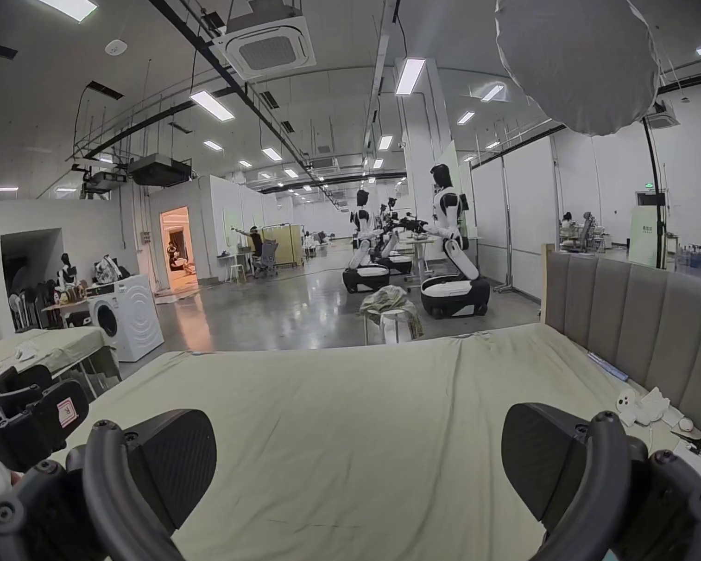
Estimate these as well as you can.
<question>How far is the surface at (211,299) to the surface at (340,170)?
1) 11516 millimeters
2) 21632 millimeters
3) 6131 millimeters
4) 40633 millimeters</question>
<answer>3)</answer>
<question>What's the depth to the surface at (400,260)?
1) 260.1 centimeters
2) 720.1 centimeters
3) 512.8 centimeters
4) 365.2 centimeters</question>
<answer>3)</answer>
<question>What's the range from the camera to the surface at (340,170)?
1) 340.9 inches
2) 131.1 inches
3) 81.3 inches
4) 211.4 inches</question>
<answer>1)</answer>
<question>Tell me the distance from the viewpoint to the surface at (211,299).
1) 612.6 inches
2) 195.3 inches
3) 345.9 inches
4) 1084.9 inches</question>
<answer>2)</answer>
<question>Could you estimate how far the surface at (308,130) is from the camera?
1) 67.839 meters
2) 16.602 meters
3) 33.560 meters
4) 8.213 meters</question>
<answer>4)</answer>
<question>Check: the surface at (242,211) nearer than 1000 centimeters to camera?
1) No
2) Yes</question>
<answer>2)</answer>
